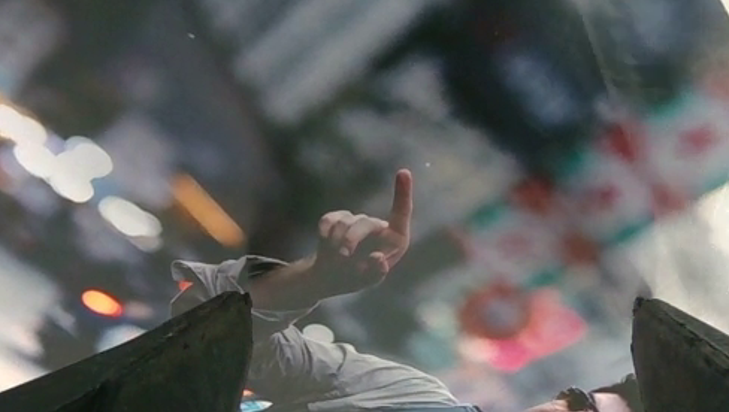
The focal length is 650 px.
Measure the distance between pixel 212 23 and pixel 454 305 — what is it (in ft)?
0.264

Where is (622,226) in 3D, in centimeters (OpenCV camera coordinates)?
(5.5, 0.4, 13.2)

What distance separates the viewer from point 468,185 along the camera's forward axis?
0.134m

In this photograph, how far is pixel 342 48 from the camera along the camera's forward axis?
122 millimetres

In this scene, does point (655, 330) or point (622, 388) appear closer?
point (655, 330)

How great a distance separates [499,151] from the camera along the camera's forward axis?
0.420 feet

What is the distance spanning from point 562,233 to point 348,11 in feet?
0.209

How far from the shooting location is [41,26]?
0.131 metres

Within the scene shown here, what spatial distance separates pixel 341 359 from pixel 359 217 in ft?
0.150

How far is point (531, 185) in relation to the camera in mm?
131

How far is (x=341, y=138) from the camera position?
0.133 metres

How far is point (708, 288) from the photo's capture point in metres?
0.137

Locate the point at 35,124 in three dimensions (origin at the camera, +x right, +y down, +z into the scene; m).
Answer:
(-0.067, -0.017, 0.143)

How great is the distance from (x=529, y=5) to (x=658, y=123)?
0.034 meters

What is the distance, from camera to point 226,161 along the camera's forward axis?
0.461 feet

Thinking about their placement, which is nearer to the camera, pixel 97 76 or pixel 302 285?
pixel 97 76

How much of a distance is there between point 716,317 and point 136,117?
5.32 inches

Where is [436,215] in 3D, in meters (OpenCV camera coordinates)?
(0.016, 0.002, 0.139)

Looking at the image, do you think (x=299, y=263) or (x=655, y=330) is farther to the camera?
(x=299, y=263)

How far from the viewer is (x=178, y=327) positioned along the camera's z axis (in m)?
0.123

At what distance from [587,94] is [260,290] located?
0.089m
